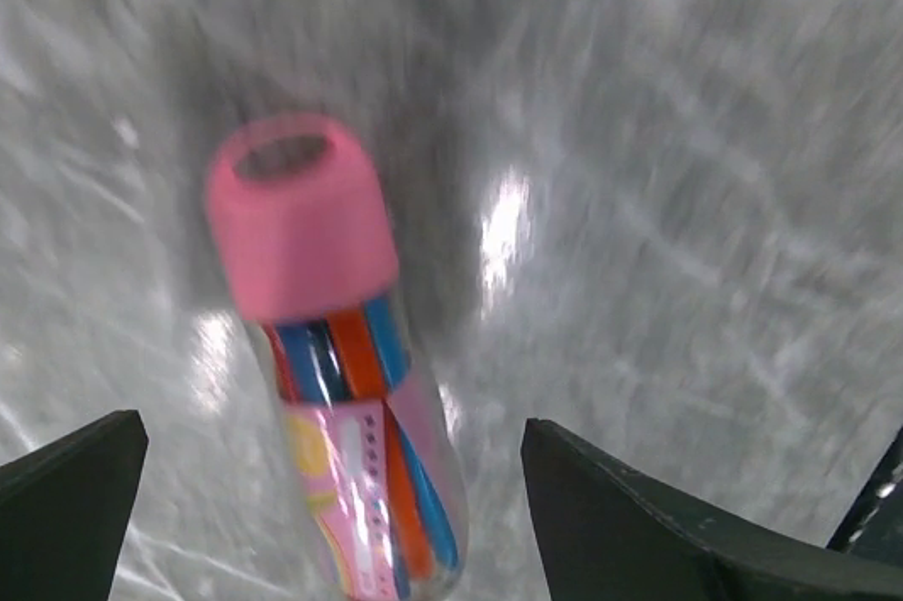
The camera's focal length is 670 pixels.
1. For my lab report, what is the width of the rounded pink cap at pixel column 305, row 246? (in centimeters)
4.1
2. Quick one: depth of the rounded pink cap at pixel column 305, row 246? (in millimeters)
148
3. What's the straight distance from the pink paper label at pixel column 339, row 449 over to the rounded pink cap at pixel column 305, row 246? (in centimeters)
5.3
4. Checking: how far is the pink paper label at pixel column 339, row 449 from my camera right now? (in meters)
0.168
